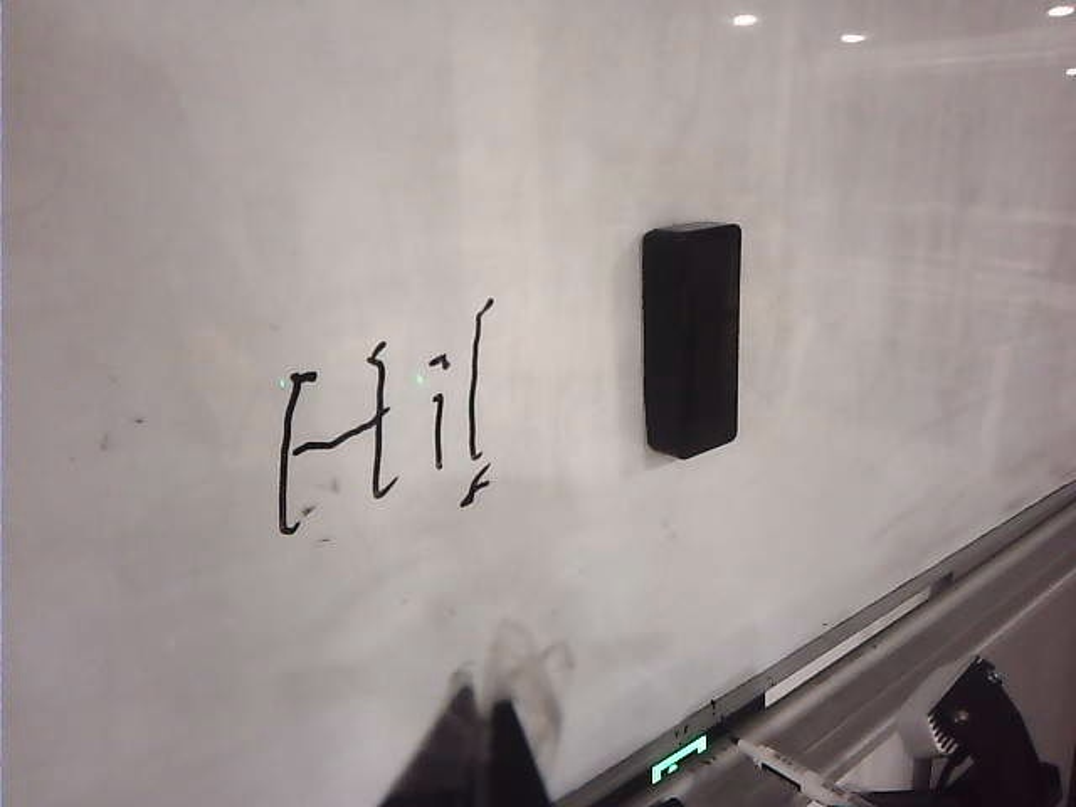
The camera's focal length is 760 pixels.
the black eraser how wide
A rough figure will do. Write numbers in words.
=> Five centimetres.
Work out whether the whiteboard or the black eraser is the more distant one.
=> The black eraser.
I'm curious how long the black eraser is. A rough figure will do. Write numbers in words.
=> Thirteen centimetres.
